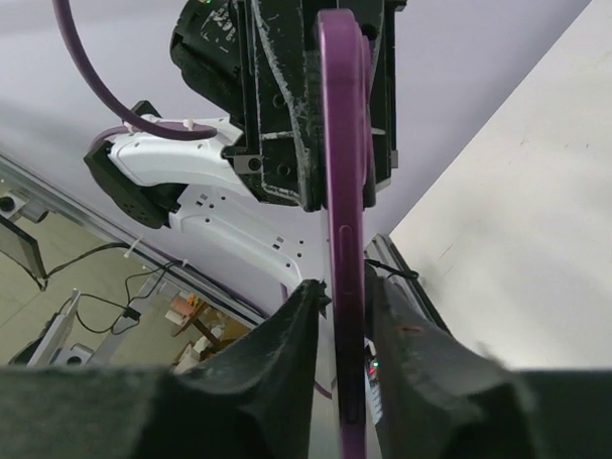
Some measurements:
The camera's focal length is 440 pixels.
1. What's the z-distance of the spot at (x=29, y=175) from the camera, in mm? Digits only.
825
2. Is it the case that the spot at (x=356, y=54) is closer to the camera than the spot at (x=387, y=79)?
yes
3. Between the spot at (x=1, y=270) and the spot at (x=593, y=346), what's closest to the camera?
spot at (x=593, y=346)
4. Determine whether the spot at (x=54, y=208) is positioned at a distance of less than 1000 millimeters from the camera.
yes
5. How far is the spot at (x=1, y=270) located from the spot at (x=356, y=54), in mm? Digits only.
3750
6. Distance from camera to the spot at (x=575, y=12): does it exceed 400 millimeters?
yes
